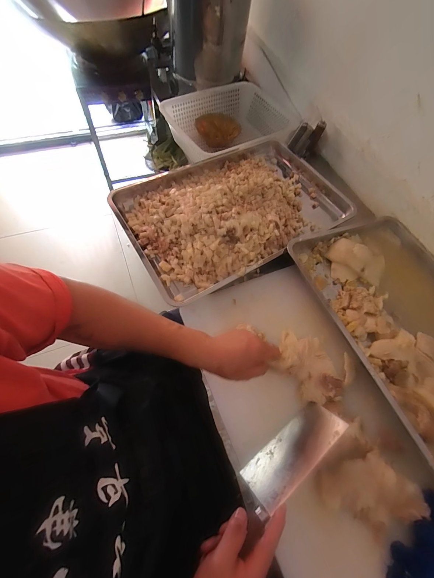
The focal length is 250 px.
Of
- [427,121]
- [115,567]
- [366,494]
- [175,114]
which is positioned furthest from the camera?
[175,114]

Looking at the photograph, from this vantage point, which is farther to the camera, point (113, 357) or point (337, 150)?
point (337, 150)

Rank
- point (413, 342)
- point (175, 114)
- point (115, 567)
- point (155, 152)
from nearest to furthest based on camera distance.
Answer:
1. point (115, 567)
2. point (413, 342)
3. point (175, 114)
4. point (155, 152)

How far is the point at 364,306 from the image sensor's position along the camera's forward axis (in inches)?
22.19

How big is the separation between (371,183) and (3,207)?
184.5 centimetres

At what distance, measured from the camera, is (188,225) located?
0.61 meters

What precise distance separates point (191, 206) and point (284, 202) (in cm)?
26.2

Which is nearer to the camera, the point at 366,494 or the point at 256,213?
the point at 366,494

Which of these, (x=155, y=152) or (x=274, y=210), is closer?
(x=274, y=210)

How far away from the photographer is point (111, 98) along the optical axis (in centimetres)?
122.3

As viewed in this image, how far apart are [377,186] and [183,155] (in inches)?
31.73

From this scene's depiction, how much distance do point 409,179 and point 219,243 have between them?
0.53 m

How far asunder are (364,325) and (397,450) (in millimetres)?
230

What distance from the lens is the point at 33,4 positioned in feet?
3.57

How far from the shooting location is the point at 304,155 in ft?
2.89

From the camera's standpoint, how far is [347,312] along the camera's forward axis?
56.8cm

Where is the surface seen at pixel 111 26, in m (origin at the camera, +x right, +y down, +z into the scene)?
(-0.383, -0.957, 0.918)

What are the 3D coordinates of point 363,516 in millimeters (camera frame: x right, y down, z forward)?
(239, 370, 410)

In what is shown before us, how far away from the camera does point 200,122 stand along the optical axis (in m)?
0.95

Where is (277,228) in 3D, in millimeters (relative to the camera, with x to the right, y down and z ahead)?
(152, -151, 632)

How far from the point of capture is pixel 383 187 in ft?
2.38

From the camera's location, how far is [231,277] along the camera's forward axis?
57.2cm

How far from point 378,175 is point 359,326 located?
48.2cm
